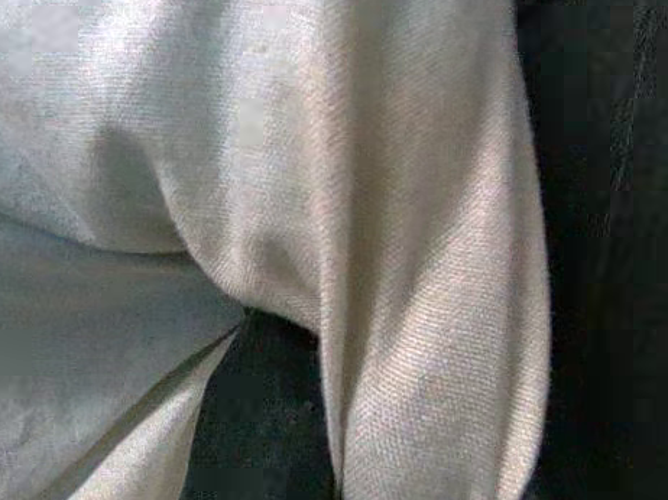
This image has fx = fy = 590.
[request] I need to know: is the surface at (x=182, y=399) nearer the camera than the surface at (x=380, y=83) is? (yes/no)
[reply] No
[request] From the surface at (x=367, y=288), how far is the surface at (x=38, y=3)? A rough figure will do.
[reply] Around 0.05 meters
[request] How far apart are the surface at (x=366, y=431) and the surface at (x=380, y=83) in real space, point to point? A rough figure will do.
[reply] Around 0.03 meters
[request] From where this photo was taken, how far away is the surface at (x=346, y=279)? A rough figure will do.
[reply] Around 0.06 meters
